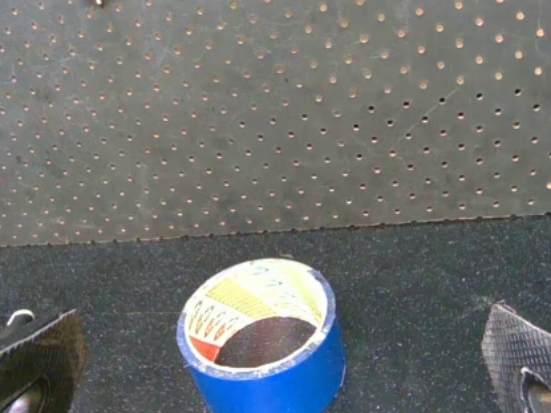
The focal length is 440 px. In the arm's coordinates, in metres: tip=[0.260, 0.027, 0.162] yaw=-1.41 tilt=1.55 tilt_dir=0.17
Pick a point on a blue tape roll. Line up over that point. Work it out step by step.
Blue tape roll: pixel (259, 383)
Where the gripper would land: below the picture
Error right in the picture ≈ -0.034 m
Error up in the picture ≈ 0.061 m
Picture right, in the arm's axes = (cos(yaw), sin(yaw)) = (cos(-1.41), sin(-1.41)) = (0.160, -0.987)
Picture up, in the arm's axes = (-sin(yaw), cos(yaw)) = (0.987, 0.160)
Move = error right × picture right + error up × picture up = -0.034 × (0.160, -0.987) + 0.061 × (0.987, 0.160) = (0.055, 0.043) m
Target = tip + move = (0.260, 0.027) + (0.055, 0.043) = (0.315, 0.070) m
Length of the move = √(0.055² + 0.043²) = 0.070 m
Lined up before the move (within 0.02 m)? 0.070 ≥ 0.02, so no
